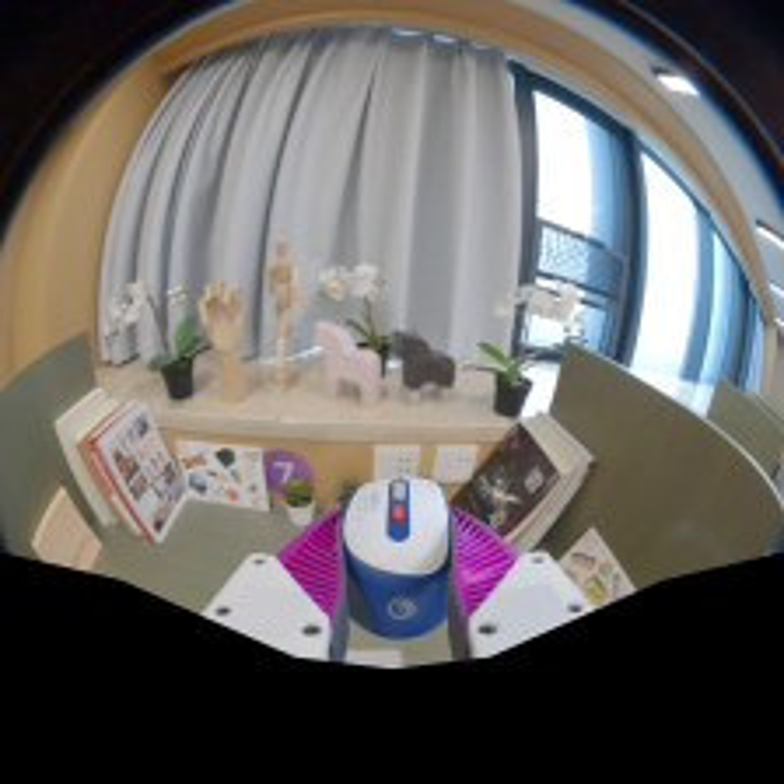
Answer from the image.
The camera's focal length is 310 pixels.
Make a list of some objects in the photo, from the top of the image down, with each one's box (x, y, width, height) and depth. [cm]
1. wooden mannequin figure: [270, 238, 34, 147], 60.6 cm
2. white orchid plant: [318, 262, 74, 88], 62.1 cm
3. wooden mannequin figure: [200, 280, 48, 122], 49.3 cm
4. white orchid plant: [466, 284, 122, 101], 45.6 cm
5. pink horse figurine: [315, 322, 67, 84], 59.2 cm
6. black horse figurine: [392, 332, 63, 70], 60.6 cm
7. white book: [514, 413, 81, 140], 44.6 cm
8. black book: [452, 424, 108, 115], 51.7 cm
9. sticker sheet: [175, 441, 95, 70], 55.0 cm
10. purple round sign: [262, 452, 53, 42], 56.7 cm
11. small potted plant: [284, 480, 31, 45], 54.5 cm
12. small potted plant: [336, 480, 24, 31], 55.7 cm
13. sticker sheet: [560, 528, 74, 78], 36.9 cm

